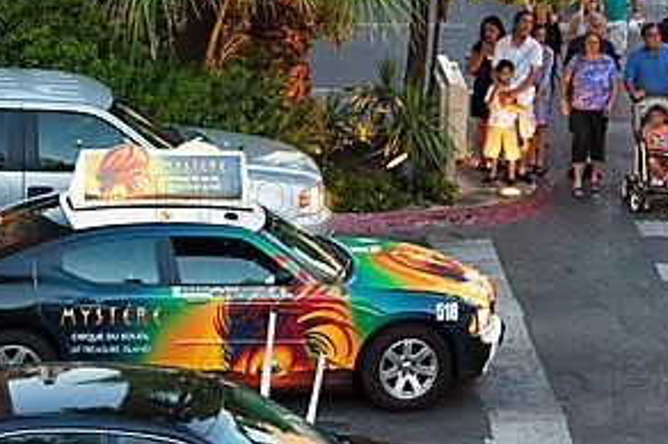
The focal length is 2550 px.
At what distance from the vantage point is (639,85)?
22398 mm

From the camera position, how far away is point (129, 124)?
19.0 meters

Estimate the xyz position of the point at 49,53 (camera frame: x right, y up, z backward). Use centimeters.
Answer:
(-235, 139, -2112)

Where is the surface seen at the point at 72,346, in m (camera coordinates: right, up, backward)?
(-1.67, -0.80, -16.32)

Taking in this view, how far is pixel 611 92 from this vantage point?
2254cm

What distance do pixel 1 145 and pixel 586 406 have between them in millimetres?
4714

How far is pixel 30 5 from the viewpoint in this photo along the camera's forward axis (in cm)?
2112

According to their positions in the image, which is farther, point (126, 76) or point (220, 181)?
point (126, 76)

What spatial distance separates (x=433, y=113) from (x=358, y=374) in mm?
6063

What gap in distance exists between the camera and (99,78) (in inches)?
837

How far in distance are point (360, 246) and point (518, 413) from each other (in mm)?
1599

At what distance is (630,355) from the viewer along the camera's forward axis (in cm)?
1840

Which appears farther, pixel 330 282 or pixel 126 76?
pixel 126 76

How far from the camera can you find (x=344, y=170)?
2217 centimetres

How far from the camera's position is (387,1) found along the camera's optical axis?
21245 mm

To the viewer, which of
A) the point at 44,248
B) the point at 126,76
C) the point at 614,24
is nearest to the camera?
the point at 44,248

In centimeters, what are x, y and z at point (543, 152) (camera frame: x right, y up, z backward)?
(190, 63, -2311)

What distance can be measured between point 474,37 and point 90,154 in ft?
39.8

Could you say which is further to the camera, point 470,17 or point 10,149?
point 470,17

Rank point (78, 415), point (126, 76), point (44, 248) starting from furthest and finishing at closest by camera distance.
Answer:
point (126, 76) > point (44, 248) > point (78, 415)

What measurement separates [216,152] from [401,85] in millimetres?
6528

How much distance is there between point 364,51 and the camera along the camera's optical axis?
89.9 feet

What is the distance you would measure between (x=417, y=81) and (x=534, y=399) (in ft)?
19.4
